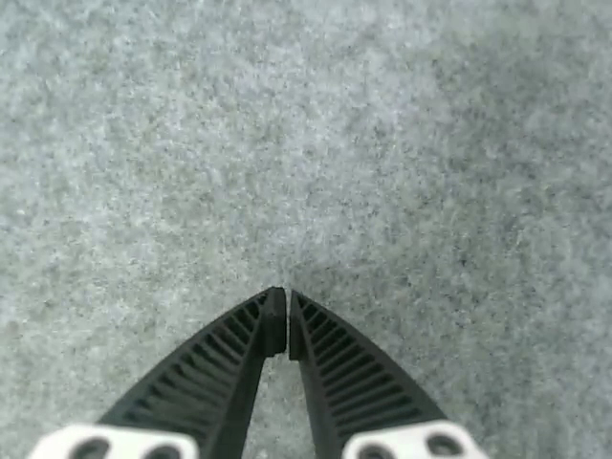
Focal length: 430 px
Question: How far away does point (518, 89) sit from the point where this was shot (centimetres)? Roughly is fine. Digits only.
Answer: 15

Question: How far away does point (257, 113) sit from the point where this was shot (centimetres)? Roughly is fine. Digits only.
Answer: 14

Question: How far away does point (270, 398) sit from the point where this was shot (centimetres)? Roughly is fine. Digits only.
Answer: 13

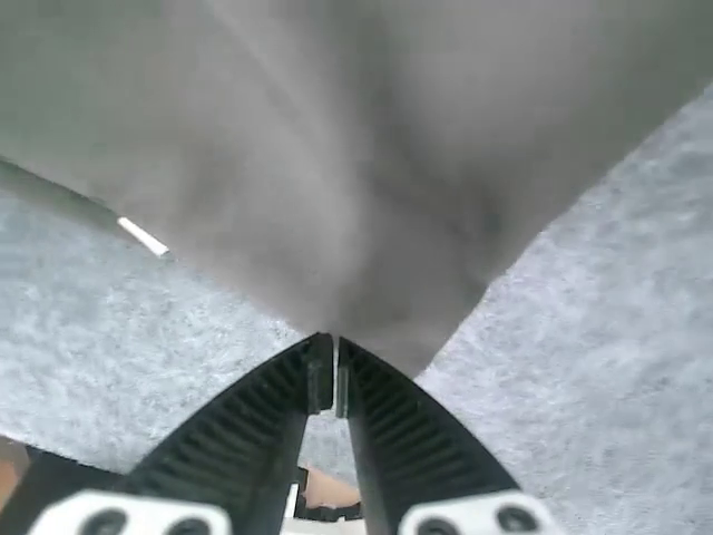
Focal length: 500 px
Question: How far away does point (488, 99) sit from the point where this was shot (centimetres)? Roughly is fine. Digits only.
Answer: 12

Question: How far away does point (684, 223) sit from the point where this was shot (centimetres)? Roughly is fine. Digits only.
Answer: 15

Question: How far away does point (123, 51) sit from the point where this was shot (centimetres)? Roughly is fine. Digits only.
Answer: 12

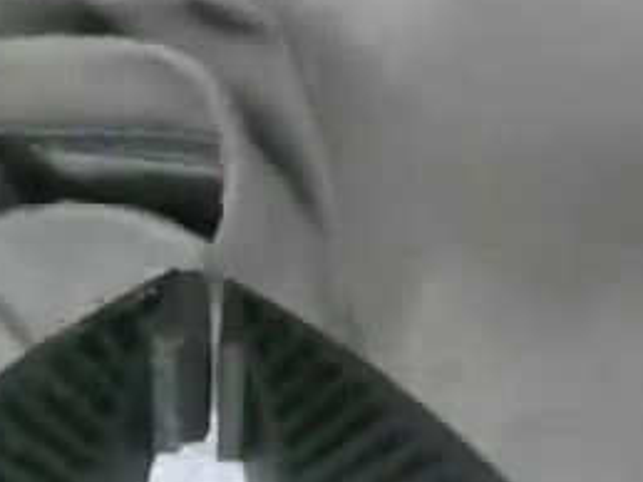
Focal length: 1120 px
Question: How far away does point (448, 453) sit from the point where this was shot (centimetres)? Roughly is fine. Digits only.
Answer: 10

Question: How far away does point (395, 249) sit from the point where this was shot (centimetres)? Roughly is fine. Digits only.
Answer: 16

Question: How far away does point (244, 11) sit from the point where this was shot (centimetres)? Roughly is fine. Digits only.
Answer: 14

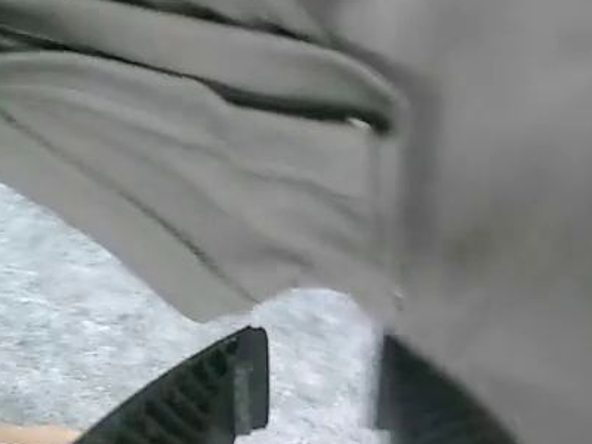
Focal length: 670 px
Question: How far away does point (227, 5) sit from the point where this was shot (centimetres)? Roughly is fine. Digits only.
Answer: 15

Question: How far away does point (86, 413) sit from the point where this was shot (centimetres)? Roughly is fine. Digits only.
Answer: 23

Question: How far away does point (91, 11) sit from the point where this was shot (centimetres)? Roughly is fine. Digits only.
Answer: 16

